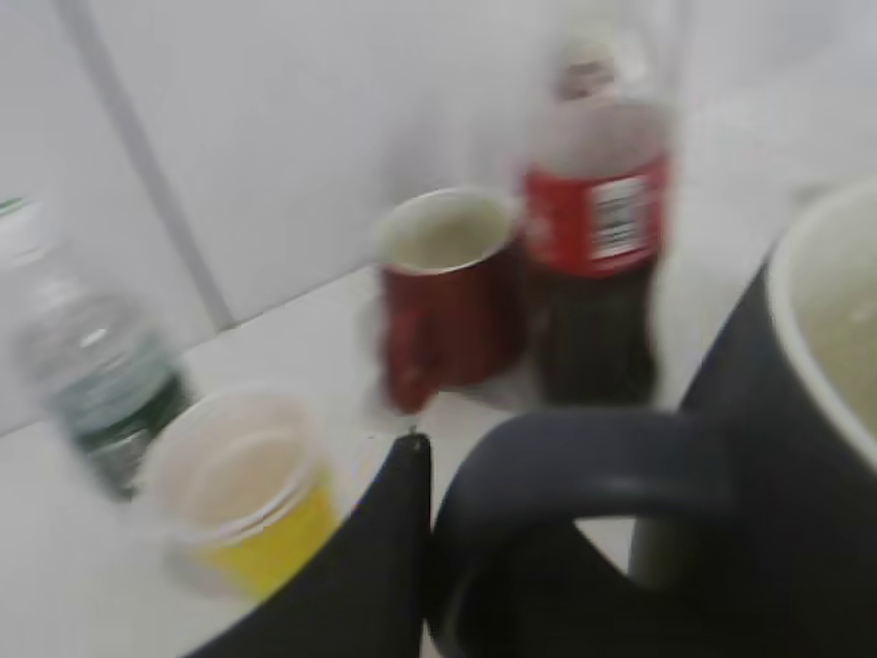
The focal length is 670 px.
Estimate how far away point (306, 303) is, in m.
0.462
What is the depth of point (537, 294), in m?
0.294
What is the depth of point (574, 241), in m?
0.257
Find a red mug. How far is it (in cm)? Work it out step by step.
Pixel: (448, 243)
Edges: (449, 189), (456, 385)
Apparent span = √((456 - 449)² + (385 - 189)²) = 196 px
Actual span ≈ 10.9 cm
Distance from the camera = focal length × actual span / apparent span = 670 × 10.9 / 196 = 37.3 cm
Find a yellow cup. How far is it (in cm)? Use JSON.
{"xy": [236, 487], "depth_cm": 28.2}
